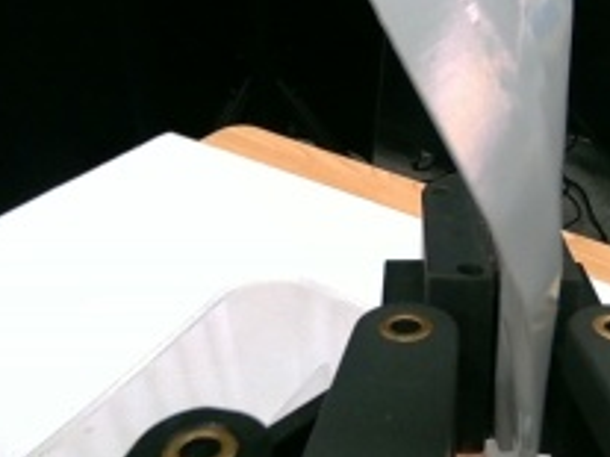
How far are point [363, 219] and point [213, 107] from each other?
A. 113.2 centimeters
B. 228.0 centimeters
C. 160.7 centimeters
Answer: A. 113.2 centimeters
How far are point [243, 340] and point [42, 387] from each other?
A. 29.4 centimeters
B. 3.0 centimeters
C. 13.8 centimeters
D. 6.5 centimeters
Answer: C. 13.8 centimeters
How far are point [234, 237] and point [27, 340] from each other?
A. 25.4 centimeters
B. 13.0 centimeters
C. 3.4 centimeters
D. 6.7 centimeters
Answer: B. 13.0 centimeters
